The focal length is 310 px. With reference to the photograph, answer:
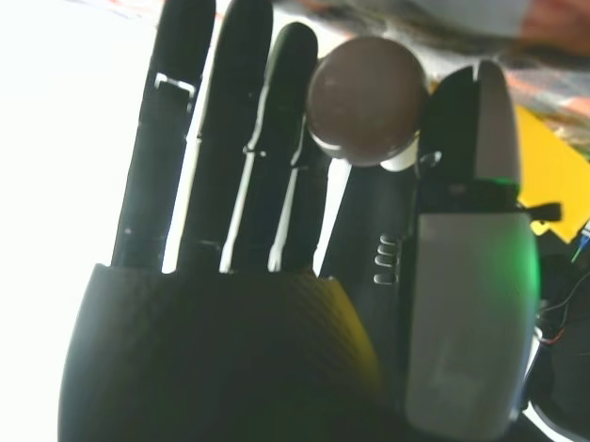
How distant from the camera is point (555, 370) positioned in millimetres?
622

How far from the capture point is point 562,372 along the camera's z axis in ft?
1.997

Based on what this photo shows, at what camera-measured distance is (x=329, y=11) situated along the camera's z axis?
10.2 centimetres

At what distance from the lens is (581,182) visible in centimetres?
17.1

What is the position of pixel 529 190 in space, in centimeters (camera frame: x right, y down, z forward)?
(13.9, -1.8, 18.0)

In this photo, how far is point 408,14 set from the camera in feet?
0.276

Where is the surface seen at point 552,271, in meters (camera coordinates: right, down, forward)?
(0.484, 0.093, 0.557)

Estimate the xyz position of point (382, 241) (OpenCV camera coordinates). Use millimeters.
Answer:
(169, 39, 599)

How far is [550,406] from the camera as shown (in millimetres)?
609

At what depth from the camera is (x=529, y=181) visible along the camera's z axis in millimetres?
181

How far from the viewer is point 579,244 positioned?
0.568m

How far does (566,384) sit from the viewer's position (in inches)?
23.69
